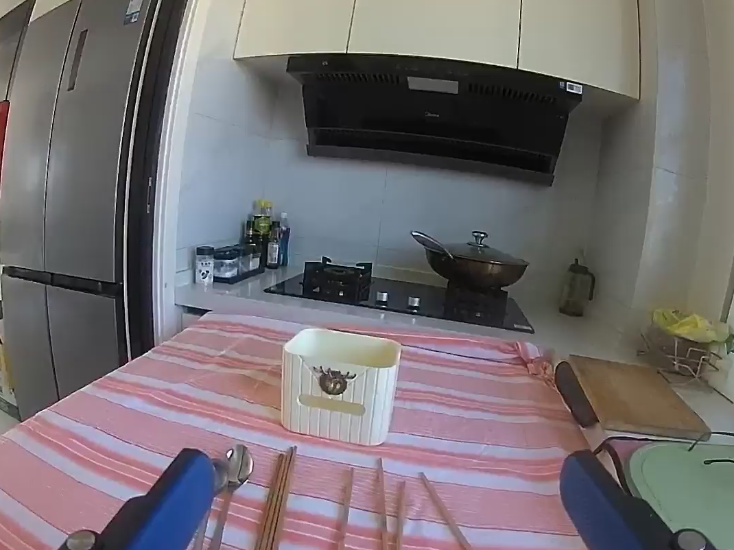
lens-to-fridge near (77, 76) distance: 933 mm.
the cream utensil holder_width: 160 mm.
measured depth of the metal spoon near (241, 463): 485 mm.
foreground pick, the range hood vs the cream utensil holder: The cream utensil holder.
